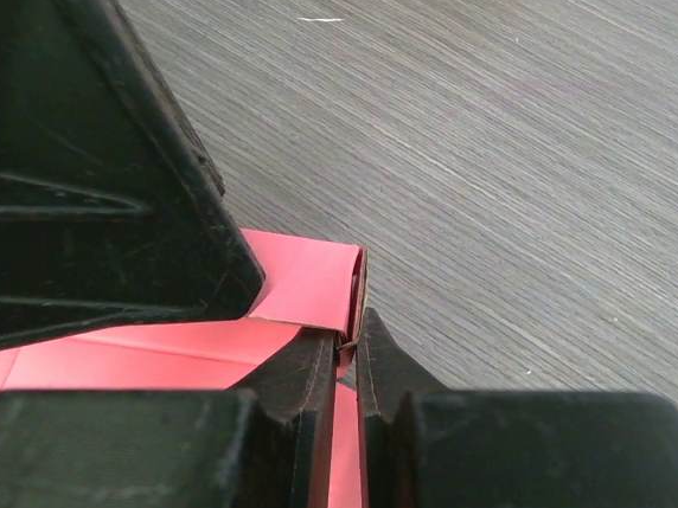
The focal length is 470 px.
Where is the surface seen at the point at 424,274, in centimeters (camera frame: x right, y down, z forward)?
(3.7, 0.9, 20.0)

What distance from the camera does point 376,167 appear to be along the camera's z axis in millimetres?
222

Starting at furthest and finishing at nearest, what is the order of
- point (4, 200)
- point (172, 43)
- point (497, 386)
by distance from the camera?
point (172, 43)
point (497, 386)
point (4, 200)

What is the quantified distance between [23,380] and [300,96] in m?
0.171

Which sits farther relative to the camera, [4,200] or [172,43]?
[172,43]

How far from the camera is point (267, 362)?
0.095 meters

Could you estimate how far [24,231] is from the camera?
68 millimetres

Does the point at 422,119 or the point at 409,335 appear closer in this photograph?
the point at 409,335

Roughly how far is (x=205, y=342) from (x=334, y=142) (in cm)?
11.2

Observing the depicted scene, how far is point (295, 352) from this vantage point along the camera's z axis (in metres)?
0.101

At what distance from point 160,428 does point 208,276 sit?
0.199ft

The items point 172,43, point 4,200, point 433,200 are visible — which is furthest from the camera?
point 172,43

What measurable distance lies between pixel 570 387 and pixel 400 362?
0.408ft

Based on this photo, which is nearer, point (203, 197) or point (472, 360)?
point (203, 197)

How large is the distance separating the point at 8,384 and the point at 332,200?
0.143 m

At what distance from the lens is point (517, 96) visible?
24.6cm

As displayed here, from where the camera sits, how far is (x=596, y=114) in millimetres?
245

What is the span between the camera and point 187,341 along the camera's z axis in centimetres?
17.7

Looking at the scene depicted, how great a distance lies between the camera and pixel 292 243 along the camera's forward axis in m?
0.112

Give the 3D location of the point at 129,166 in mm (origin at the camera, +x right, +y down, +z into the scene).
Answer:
(-31, -13, 70)

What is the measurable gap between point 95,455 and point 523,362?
0.600 ft

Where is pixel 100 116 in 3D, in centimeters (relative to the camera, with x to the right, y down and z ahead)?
(-3.2, -1.8, 6.3)

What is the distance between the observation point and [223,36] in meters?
0.251
